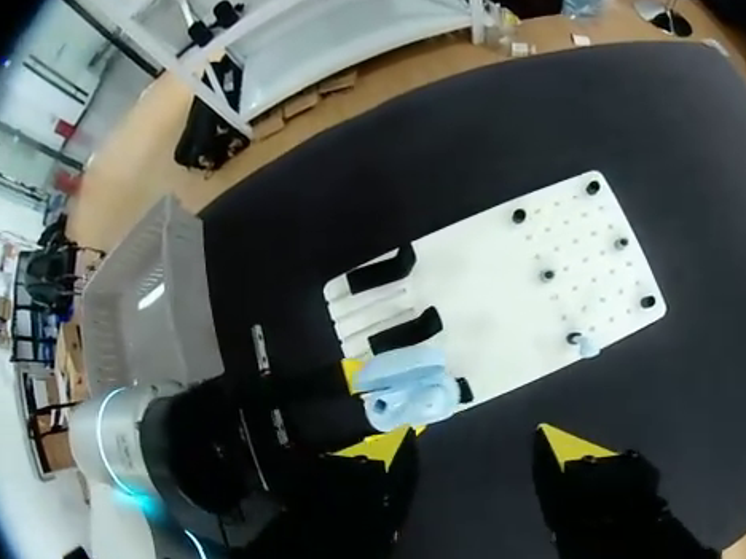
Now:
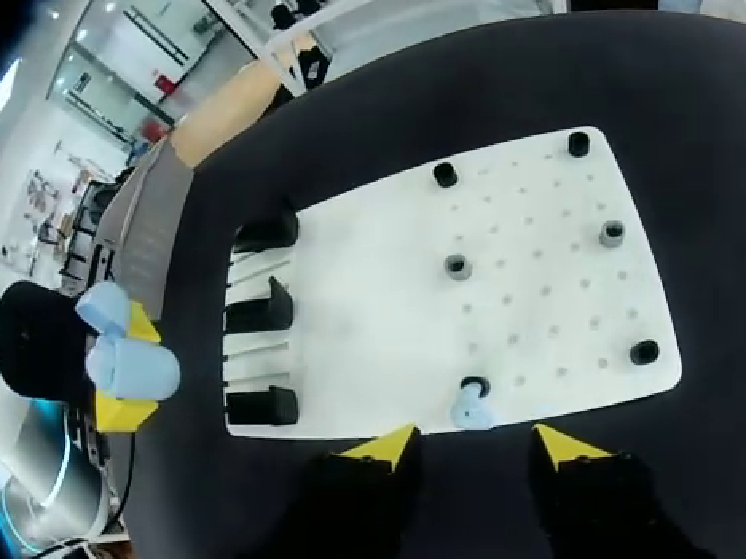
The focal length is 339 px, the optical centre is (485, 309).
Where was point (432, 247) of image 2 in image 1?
[522, 264]
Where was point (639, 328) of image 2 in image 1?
[642, 290]
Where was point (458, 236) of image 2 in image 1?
[536, 255]
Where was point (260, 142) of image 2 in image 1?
[297, 186]
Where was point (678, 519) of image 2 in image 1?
[682, 382]
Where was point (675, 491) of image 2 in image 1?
[676, 367]
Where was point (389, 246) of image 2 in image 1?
[493, 267]
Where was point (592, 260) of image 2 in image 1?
[612, 258]
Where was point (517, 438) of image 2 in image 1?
[597, 359]
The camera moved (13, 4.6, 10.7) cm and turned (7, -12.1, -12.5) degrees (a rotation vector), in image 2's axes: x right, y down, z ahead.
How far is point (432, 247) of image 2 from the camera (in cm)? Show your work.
Match in image 1: (522, 264)
Lens distortion: small
Corrected for the turn = (522, 264) rotated by (-7, 12.1, 12.5) degrees = (601, 322)
Disparity in x = 601 - 432 = 169 px
Pixels from centre = 601 - 485 = 116 px
Depth = (focal length × move right - pixels from centre × move ahead) / disparity = (339 × 13 - 116 × 10.7) / 169 = (4407 - 1241.2) / 169 = 3165.8 / 169 = 18.7 cm
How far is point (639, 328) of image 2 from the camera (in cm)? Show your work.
Match in image 1: (642, 290)
Lens distortion: too large to triangulate
Estimated depth ≈ 15.1 cm
